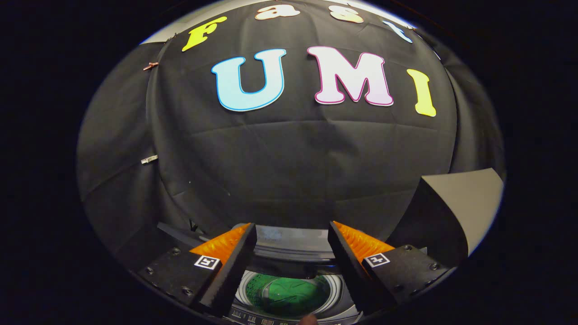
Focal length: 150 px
* **the point at [179, 219] to the point at [314, 194] straight line (mm):** 896
* **the point at [179, 219] depth from viewpoint (mm):** 722
* **the point at [312, 179] z distance from camera (mm):** 613
* **the point at [206, 263] distance from viewpoint (mm):** 58
